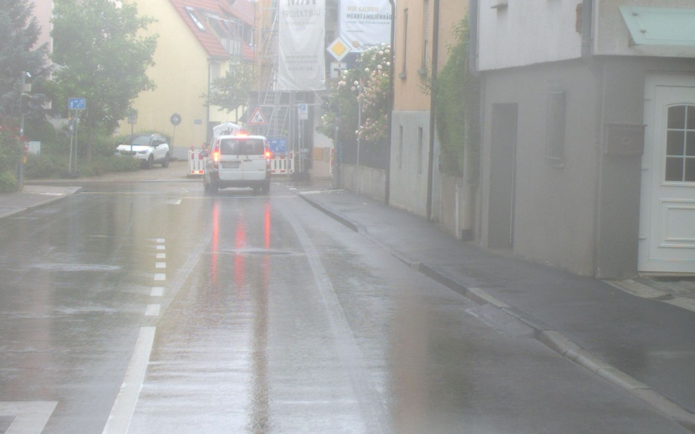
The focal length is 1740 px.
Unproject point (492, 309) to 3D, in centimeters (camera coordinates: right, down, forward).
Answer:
(132, 84, 1590)

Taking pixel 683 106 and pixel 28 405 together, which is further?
pixel 683 106

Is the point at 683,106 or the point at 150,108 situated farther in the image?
the point at 150,108

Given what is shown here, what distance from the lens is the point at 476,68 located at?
26790 millimetres

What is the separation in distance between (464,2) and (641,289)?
1470cm

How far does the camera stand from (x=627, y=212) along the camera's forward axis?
18006 mm

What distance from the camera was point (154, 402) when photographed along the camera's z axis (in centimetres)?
1039

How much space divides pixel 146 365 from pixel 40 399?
1887 mm

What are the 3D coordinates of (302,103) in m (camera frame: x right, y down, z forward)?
(-1.88, -4.64, 71.61)

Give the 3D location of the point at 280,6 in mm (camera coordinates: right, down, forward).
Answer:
(-3046, -9481, 78559)

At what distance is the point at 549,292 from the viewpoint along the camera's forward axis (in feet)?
54.6

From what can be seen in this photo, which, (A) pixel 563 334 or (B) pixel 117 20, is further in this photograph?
(B) pixel 117 20

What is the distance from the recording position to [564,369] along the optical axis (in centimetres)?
1196

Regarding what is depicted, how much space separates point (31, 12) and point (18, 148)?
81.3 ft

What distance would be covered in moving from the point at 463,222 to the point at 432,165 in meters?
5.12

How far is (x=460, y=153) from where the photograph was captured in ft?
96.0

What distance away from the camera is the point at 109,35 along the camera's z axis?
74804 mm

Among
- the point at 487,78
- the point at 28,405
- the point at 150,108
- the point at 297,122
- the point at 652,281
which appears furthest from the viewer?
the point at 150,108

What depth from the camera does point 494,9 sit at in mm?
25721

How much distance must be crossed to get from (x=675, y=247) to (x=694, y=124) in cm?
131

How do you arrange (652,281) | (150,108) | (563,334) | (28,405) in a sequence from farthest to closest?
(150,108) → (652,281) → (563,334) → (28,405)

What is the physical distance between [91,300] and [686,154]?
55.9 meters

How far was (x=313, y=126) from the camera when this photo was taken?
76.1 meters
